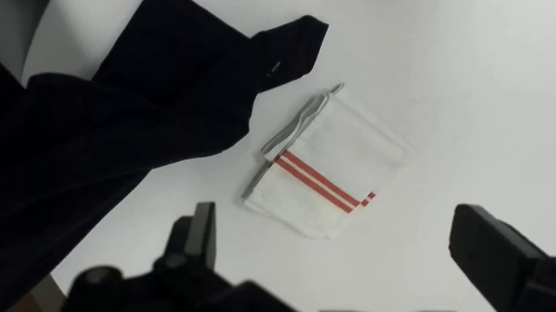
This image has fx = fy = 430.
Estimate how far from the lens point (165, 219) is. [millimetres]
~589 millimetres
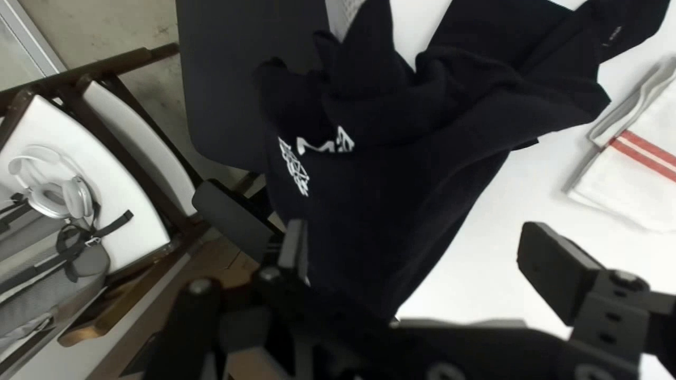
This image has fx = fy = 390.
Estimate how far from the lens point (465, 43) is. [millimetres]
~436 millimetres
